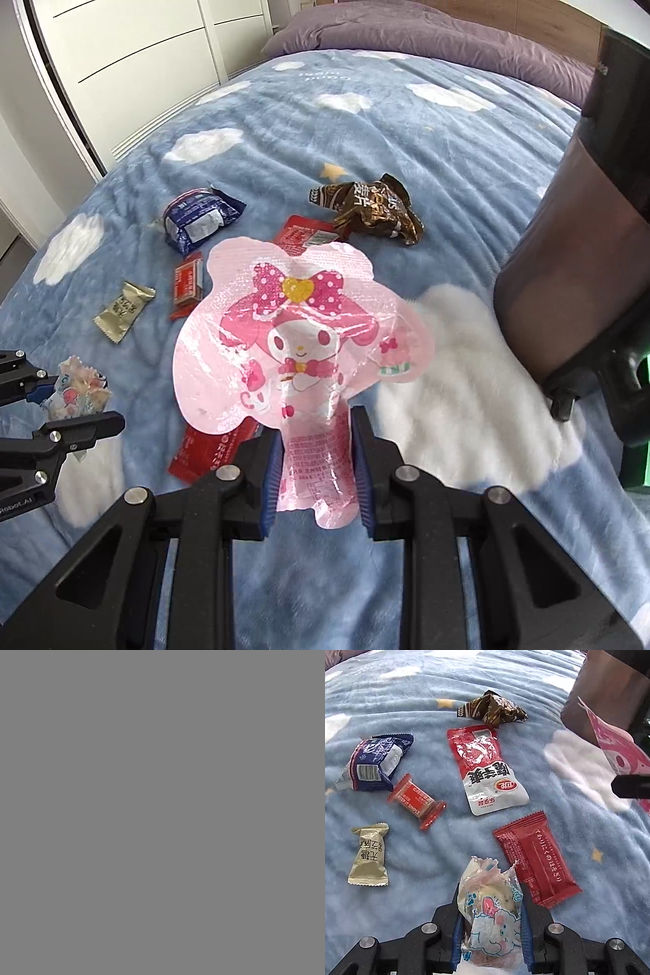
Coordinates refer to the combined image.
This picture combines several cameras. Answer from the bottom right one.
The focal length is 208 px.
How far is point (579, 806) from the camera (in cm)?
21.8
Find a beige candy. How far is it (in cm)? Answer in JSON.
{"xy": [368, 858], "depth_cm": 16.4}
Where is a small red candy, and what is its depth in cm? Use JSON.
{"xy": [417, 800], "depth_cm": 19.7}
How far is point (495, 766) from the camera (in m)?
0.221
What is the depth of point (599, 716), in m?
0.240
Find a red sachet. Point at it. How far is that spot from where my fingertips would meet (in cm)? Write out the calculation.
Where the fingertips would meet: pixel (490, 890), depth ≈ 13.1 cm
Red sachet: pixel (537, 858), depth ≈ 18.5 cm
Forward = object depth - fingertip depth = 18.5 - 13.1 = 5.4 cm
Right of the fingertips ≈ 4.3 cm
Down from the fingertips ≈ -1.5 cm
Total distance = √(forward² + right² + down²) = √(5.4² + 4.3² + (-1.5)²) = 7.1 cm
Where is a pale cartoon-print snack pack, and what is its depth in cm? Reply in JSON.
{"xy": [489, 911], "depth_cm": 9.1}
